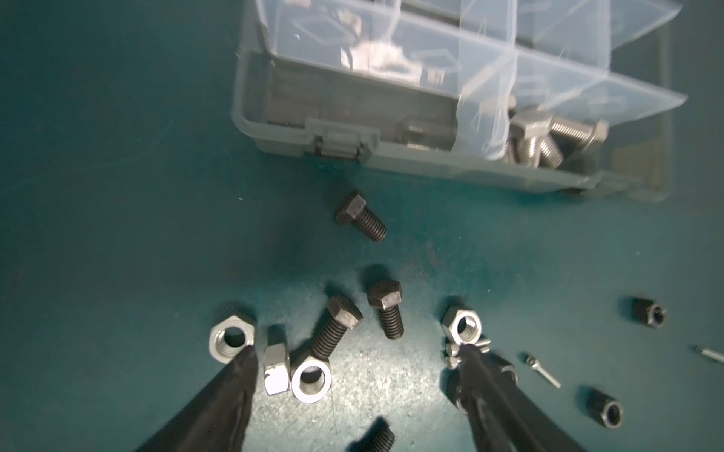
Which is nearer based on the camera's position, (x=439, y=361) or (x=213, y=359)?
(x=213, y=359)

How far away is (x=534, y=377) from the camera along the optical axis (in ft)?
0.662

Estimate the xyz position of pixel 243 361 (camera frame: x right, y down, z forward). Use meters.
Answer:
(-0.037, 0.044, 0.083)

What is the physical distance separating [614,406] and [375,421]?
198 mm

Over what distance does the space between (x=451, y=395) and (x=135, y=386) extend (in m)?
0.199

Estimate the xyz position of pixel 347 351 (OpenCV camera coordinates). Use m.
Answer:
(-0.007, 0.084, 0.172)

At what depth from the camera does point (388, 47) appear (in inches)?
6.03

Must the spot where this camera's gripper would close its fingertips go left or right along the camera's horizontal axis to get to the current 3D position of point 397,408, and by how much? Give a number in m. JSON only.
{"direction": "right", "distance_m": 0.028}

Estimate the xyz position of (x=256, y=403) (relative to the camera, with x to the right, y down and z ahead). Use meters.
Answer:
(-0.062, 0.107, 0.157)

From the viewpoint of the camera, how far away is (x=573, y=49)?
183 millimetres

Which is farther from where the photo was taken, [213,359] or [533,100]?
[533,100]

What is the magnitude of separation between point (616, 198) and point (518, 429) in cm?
27.0

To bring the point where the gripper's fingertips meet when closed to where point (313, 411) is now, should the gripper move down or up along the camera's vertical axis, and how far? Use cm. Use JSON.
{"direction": "down", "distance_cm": 6.6}

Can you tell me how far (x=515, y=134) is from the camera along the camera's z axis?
7.32 inches

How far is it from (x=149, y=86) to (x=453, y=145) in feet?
0.676

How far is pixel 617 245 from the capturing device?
0.757 ft

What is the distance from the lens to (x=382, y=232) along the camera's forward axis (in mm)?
170

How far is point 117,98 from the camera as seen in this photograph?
0.498ft

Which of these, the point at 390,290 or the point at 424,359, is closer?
the point at 390,290

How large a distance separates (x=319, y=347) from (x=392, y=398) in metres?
0.067

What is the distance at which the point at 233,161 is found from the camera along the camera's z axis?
164 millimetres

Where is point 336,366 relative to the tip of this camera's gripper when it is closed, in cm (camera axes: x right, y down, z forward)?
(-1.3, 4.2, 7.5)

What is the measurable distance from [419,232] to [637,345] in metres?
0.230

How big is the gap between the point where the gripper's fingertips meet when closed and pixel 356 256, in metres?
0.087

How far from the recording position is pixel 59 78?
0.480ft
